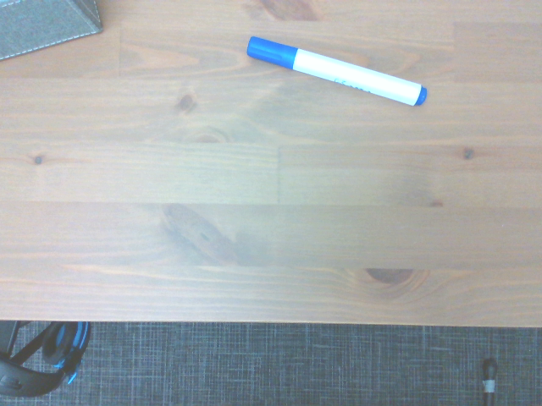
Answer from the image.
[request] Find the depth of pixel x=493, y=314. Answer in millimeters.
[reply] Around 373 millimeters.
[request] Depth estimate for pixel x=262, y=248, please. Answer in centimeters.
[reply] About 37.6 centimeters.
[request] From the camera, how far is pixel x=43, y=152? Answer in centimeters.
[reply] Its depth is about 37.9 centimeters.
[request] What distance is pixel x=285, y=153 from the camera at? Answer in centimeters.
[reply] Pixel x=285, y=153 sits about 38.0 centimeters away.
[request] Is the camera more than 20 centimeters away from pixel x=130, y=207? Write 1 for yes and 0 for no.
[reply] 1
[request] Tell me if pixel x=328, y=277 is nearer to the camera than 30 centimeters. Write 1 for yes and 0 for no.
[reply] 0
